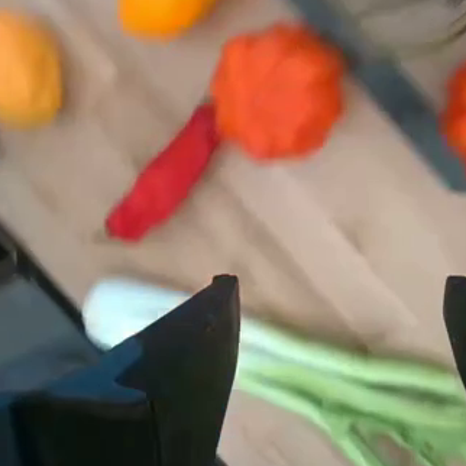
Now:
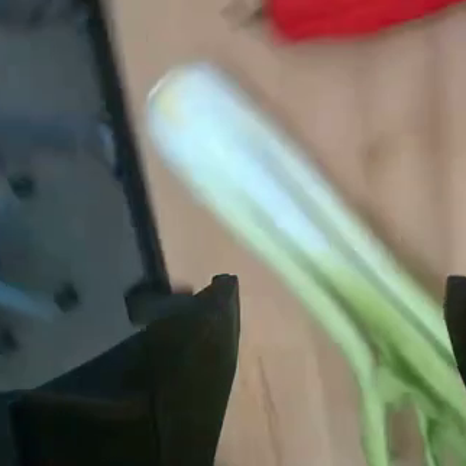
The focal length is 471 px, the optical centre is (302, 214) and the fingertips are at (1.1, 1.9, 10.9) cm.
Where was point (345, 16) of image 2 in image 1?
[153, 211]
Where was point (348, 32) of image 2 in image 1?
[161, 217]
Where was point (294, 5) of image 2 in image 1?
[123, 220]
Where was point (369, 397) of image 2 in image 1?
[335, 437]
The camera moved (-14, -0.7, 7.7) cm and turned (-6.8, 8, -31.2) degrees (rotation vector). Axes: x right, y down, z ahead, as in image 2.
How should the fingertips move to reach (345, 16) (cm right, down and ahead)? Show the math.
Same point in image 1: (153, 211)
Lens distortion: small
Corrected for the turn = (153, 211) rotated by (6.8, -8, 31.2) degrees = (117, 55)
Shift in x = 117 − 345 = -228 px
Pixels from centre = 117 − 302 = -185 px
Depth = (focal length × move right − pixels from centre × move ahead) ÷ shift = (471 × (-14) − (-185) × 7.7) ÷ (-228) = (-6594 − (-1424.5)) ÷ (-228) = -5169.5 ÷ (-228) = 22.7 cm
Right of the camera = (x − centre x) × depth ÷ focal length = (345 − 302) × 22.7 ÷ 471 = 2.1 cm
Down from the camera = (y − centre y) × depth ÷ focal length = (16 − 214) × 22.7 ÷ 471 = -9.5 cm
Offset = (right, down, depth) − fingertips = (2.1, -9.5, 22.7) − (1.1, 1.9, 10.9) = (1.0, -11.4, 11.8) cm
If I closed now, would that point be between the fingertips? no
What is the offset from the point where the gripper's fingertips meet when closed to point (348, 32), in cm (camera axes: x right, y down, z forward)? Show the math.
Same point in image 1: (161, 217)
Lens distortion: small
Corrected for the turn = (161, 217) rotated by (6.8, -8, 31.2) degrees = (122, 65)
Shift in x = 122 − 348 = -226 px
Pixels from centre = 122 − 302 = -180 px
Depth = (focal length × move right − pixels from centre × move ahead) ÷ shift = (471 × (-14) − (-180) × 7.7) ÷ (-226) = (-6594 − (-1386)) ÷ (-226) = -5208 ÷ (-226) = 23.0 cm
Right of the camera = (x − centre x) × depth ÷ focal length = (348 − 302) × 23.0 ÷ 471 = 2.2 cm
Down from the camera = (y − centre y) × depth ÷ focal length = (32 − 214) × 23.0 ÷ 471 = -8.9 cm
Offset = (right, down, depth) − fingertips = (2.2, -8.9, 23.0) − (1.1, 1.9, 10.9) = (1.1, -10.8, 12.1) cm
If I closed now, would that point be between the fingertips? no
